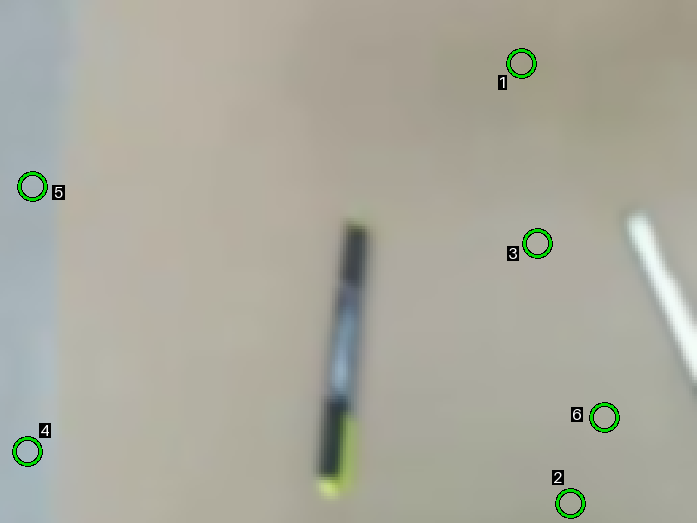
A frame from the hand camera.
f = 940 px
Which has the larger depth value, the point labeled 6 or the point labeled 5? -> The point labeled 5
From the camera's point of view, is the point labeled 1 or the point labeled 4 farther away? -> The point labeled 4
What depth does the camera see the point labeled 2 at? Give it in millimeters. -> 413 millimetres
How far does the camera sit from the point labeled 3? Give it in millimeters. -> 435 millimetres
